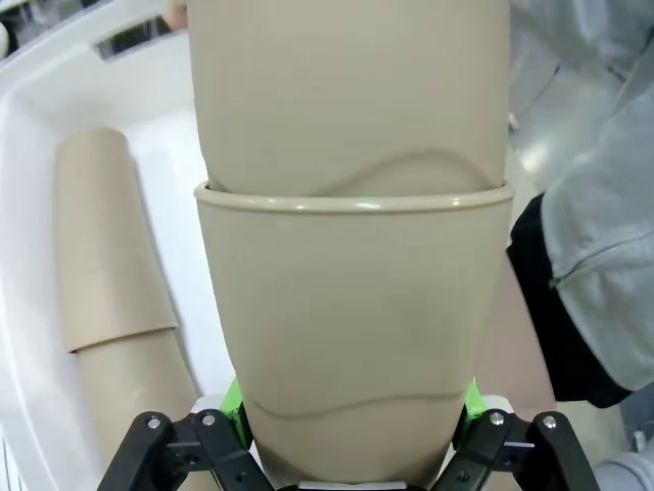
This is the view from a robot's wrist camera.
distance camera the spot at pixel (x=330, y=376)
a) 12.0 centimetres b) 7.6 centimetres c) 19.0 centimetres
b
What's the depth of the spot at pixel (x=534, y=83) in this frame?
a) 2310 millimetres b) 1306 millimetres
a
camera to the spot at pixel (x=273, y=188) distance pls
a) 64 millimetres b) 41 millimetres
a
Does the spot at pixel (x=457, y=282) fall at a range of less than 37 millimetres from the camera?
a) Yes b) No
b
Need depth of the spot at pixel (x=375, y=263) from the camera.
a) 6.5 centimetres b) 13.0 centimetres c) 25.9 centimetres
a
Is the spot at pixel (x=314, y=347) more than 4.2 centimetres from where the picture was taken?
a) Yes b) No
a
